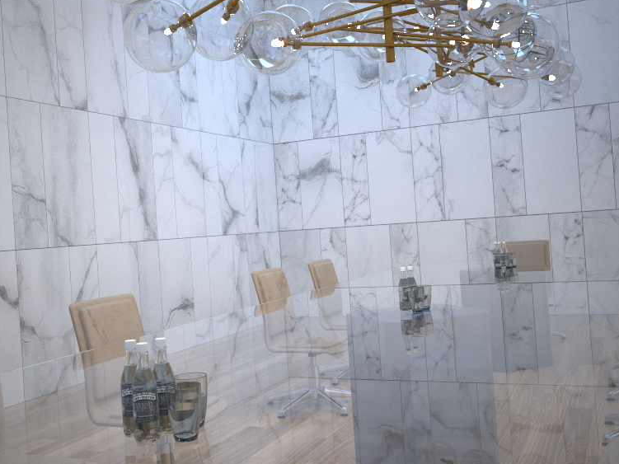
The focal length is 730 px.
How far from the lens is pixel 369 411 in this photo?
1.73 metres

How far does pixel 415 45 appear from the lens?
11.6 ft

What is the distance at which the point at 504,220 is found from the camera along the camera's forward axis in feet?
30.2

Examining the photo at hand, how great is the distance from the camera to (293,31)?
3176mm

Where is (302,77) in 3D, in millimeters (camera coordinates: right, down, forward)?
(-94, -2160, 10212)

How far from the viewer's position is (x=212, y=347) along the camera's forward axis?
284cm

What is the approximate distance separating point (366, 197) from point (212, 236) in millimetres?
2315

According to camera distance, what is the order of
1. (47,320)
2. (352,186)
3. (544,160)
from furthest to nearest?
(352,186)
(544,160)
(47,320)

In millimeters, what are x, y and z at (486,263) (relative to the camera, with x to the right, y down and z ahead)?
(1644, 290, 6887)

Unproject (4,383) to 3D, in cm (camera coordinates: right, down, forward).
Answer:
(-99, 49, 234)

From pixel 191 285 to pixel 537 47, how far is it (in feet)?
18.9

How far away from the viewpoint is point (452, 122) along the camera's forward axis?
9442 mm

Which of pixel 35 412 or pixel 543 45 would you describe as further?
pixel 543 45

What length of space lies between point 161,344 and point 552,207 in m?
8.09

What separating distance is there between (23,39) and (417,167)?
5300 mm

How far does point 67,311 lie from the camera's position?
6.34 m

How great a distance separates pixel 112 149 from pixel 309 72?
12.9 ft

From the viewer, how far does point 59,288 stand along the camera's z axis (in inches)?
247

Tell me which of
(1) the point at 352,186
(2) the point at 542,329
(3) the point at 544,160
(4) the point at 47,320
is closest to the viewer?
(2) the point at 542,329

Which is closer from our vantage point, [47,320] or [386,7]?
[386,7]

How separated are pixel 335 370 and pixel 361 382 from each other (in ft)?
0.67

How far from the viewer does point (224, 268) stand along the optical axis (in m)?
8.94

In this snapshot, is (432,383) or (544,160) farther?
(544,160)
